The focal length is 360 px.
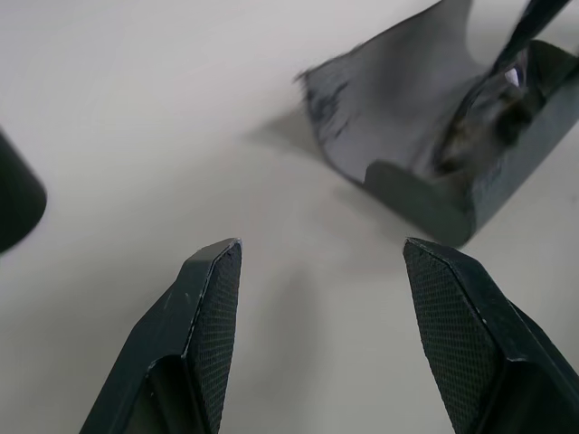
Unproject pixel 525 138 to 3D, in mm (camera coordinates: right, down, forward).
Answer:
(112, -38, 169)

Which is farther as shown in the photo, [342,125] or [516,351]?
[342,125]

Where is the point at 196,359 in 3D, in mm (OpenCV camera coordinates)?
(-16, 24, 62)

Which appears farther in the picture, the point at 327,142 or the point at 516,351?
the point at 327,142

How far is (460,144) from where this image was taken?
172 mm

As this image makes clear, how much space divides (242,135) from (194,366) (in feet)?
0.533

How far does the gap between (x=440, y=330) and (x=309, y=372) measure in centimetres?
5.0

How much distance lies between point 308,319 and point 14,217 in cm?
14.5

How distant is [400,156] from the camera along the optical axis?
0.195 meters

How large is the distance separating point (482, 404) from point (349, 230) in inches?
4.27

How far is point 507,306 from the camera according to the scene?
0.065 meters

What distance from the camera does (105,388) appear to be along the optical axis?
0.180 ft

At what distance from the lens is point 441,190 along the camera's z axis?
6.10 inches

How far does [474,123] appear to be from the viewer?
0.178 metres

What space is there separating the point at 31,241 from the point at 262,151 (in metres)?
0.124

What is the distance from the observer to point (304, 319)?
5.21 inches

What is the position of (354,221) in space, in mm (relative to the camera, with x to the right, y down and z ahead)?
(31, 1, 171)

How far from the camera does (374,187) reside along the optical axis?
0.181m

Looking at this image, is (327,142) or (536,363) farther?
(327,142)

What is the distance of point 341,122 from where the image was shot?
0.197 metres

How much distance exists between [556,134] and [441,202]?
96 millimetres
